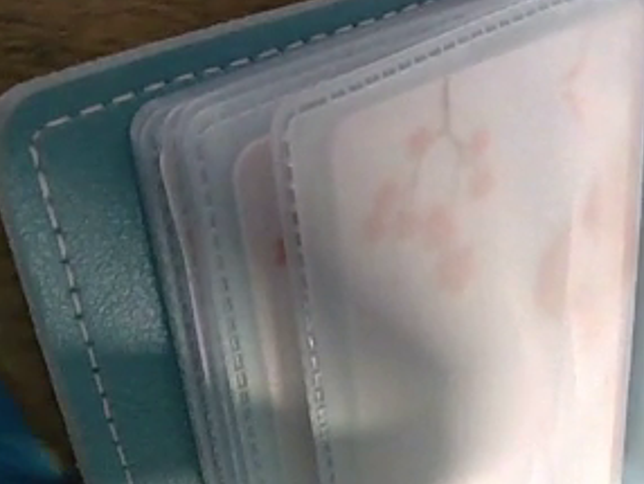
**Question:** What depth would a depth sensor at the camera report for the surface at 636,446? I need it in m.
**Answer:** About 0.136 m.

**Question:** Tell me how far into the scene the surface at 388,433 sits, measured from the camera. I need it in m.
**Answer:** About 0.097 m.

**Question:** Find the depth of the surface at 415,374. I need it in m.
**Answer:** About 0.097 m.

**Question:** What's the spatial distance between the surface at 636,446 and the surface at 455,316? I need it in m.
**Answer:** About 0.056 m.

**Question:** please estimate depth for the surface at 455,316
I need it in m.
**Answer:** About 0.098 m.

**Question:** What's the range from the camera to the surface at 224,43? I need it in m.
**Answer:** About 0.083 m.

